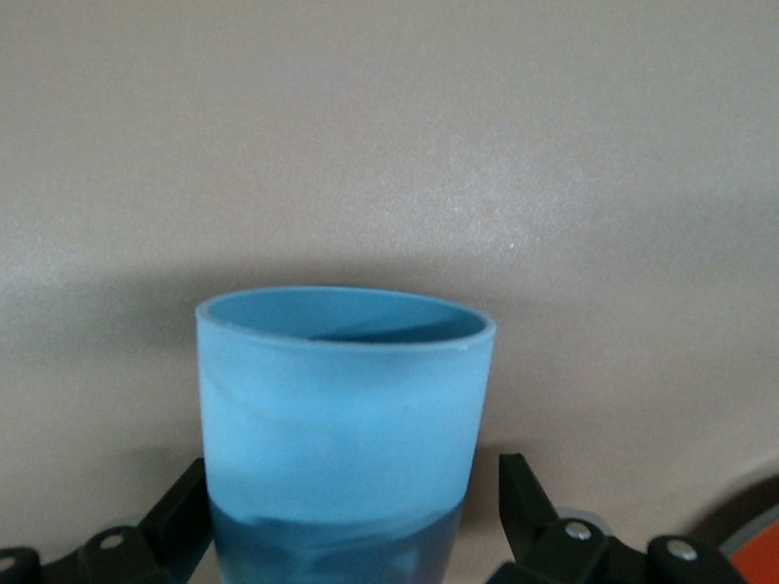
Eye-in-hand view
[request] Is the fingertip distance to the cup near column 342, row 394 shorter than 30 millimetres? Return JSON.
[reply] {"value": false}
